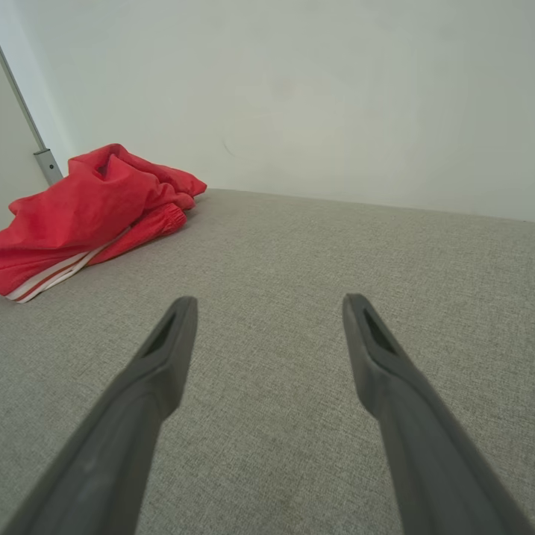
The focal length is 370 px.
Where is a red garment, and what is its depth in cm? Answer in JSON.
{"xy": [115, 206], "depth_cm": 35.8}
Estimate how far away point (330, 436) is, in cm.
17.9
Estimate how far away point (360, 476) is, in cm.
16.1
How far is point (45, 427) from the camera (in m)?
0.22
